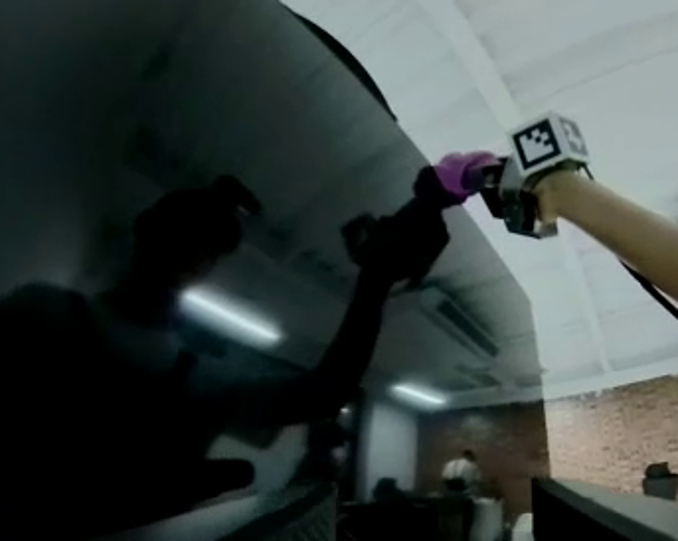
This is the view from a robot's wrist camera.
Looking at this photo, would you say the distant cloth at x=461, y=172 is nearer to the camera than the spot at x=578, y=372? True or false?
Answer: True
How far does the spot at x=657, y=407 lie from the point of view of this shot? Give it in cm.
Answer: 221.2 centimetres
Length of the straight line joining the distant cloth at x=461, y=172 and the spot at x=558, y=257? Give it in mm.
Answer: 2119 millimetres
